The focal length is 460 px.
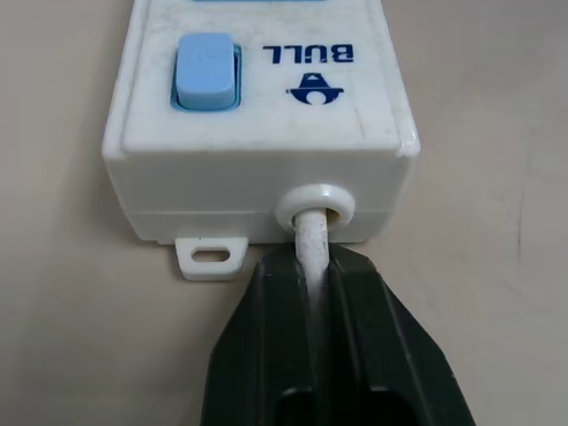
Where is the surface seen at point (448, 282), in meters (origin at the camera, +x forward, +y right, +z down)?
(0.112, 0.040, 0.017)

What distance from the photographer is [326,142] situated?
0.087 m

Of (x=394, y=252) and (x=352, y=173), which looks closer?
(x=352, y=173)

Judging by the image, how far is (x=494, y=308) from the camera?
0.109 metres

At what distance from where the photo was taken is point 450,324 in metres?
0.106

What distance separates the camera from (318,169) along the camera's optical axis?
0.295 ft

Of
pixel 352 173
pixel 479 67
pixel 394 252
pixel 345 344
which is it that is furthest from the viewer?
pixel 479 67

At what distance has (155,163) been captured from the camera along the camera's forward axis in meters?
0.087

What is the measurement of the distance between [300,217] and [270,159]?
1.4 cm

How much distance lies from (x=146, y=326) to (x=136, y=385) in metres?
0.013

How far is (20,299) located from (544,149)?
14.9cm

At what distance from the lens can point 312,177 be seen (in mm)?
91

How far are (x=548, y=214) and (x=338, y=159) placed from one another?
0.235 feet

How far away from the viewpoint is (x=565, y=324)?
0.356 ft

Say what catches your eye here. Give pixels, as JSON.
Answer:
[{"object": "thin white cord", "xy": [315, 251]}]

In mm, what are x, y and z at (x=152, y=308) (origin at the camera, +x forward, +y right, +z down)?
(103, -30, 22)

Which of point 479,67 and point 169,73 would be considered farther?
point 479,67

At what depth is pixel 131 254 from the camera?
11.0 cm
